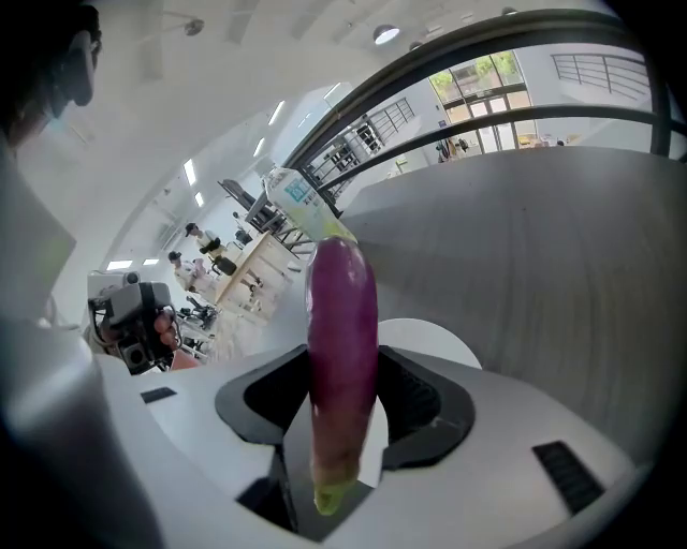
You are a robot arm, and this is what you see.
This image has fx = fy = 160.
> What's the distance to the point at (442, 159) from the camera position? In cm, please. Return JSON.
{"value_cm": 563.8}
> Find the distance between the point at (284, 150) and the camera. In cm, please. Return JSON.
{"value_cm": 621.0}
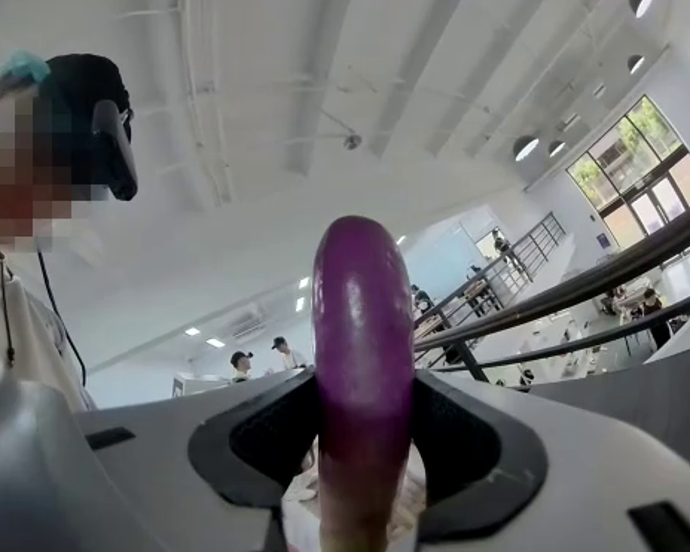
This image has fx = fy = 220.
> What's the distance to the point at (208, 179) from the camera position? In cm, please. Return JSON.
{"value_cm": 231.2}
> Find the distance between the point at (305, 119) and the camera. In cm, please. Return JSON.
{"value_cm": 249.3}
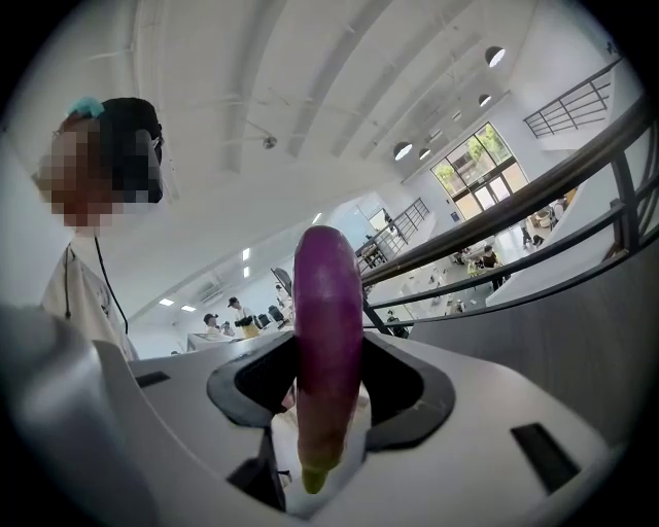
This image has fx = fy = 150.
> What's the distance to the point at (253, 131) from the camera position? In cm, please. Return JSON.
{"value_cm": 207.2}
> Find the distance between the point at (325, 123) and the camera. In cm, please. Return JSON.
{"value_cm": 294.9}
